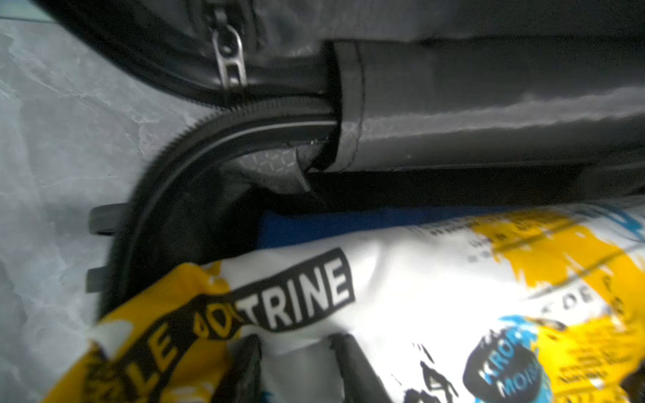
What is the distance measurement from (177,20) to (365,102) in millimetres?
62

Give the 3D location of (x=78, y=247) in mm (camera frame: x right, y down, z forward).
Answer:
(-167, 30, 154)

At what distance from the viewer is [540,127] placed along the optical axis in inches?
4.43

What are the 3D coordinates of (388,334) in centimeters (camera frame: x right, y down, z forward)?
(2.5, 4.8, 9.5)

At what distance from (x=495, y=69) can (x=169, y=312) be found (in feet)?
0.448

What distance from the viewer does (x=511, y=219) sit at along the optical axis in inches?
4.73

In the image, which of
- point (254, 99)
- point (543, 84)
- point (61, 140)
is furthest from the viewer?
point (61, 140)

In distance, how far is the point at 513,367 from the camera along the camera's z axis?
104 millimetres

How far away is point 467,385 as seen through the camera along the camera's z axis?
3.92 inches

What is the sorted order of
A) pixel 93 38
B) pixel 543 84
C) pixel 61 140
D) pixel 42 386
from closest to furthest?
pixel 93 38 < pixel 543 84 < pixel 42 386 < pixel 61 140

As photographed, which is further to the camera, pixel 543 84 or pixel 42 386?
pixel 42 386

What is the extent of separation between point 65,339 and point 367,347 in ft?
0.630

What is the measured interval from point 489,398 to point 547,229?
0.072 meters

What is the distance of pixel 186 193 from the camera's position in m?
0.074

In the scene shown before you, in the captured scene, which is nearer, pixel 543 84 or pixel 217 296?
pixel 217 296

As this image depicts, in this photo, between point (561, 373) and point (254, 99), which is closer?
point (254, 99)

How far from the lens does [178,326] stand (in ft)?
0.206

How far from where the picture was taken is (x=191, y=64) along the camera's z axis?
77mm

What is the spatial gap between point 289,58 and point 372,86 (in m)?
0.031

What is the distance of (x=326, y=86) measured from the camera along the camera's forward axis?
8.8 cm

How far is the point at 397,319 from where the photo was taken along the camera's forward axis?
0.094 metres

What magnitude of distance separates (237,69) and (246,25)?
0.012 meters

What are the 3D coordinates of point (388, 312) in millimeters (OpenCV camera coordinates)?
(24, 39, 91)
